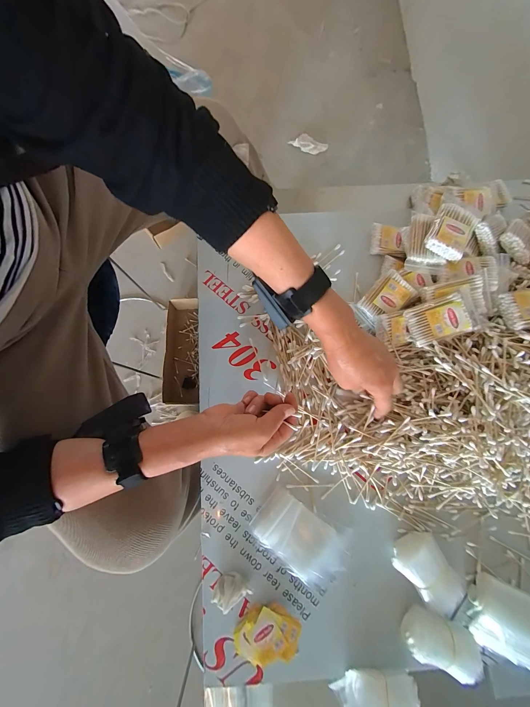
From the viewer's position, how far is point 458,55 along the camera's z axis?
98.3cm

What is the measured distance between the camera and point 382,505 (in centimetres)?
39.0

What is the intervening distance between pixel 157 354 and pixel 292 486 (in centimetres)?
66.4

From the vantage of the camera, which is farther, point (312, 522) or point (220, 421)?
point (312, 522)

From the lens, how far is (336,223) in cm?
47.3

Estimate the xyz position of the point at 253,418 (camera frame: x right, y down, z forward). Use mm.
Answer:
(-13, 77, 324)

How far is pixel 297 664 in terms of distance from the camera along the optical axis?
1.183 ft

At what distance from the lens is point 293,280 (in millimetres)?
274

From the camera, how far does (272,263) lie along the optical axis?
268mm

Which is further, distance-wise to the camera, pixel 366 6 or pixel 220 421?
pixel 366 6

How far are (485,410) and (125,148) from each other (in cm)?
44.5

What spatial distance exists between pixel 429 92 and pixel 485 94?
0.21m

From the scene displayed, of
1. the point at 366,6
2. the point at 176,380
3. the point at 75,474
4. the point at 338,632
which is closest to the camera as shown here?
the point at 75,474

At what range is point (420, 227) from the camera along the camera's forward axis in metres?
0.41

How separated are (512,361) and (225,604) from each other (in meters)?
0.48

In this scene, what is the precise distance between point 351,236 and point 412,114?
105.2 centimetres

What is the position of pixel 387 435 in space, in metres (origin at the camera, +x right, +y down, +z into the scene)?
(0.174, 0.117, 0.390)

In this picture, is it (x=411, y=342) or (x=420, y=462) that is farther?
(x=411, y=342)

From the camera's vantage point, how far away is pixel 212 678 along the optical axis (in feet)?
1.14

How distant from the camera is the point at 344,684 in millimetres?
342

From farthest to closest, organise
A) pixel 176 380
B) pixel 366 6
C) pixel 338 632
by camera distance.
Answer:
1. pixel 366 6
2. pixel 176 380
3. pixel 338 632

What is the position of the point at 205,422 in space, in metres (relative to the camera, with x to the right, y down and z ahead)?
(-0.069, 0.080, 0.319)

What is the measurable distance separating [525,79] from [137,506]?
5.177 feet
